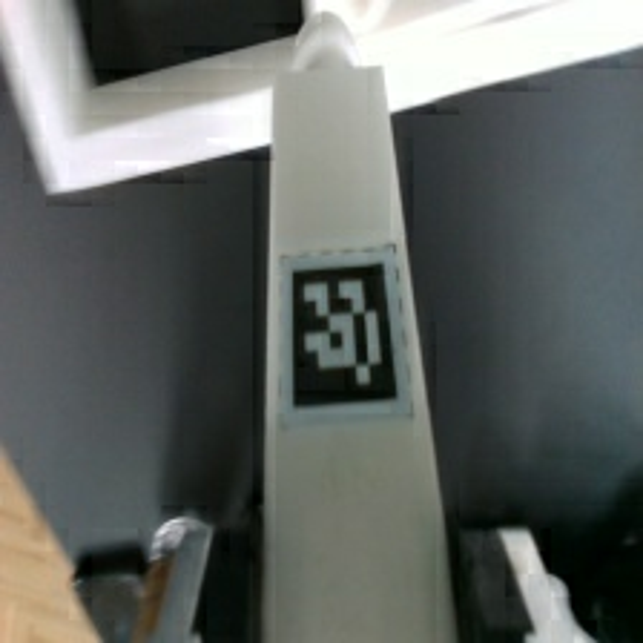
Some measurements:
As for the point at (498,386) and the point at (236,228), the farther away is the point at (498,386).
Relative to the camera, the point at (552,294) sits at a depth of 14.4 inches.
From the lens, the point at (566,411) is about 17.0 inches away.
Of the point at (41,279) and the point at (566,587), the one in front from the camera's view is the point at (41,279).
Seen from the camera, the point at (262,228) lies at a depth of 12.8 inches.
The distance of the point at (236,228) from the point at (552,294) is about 9.9 inches.
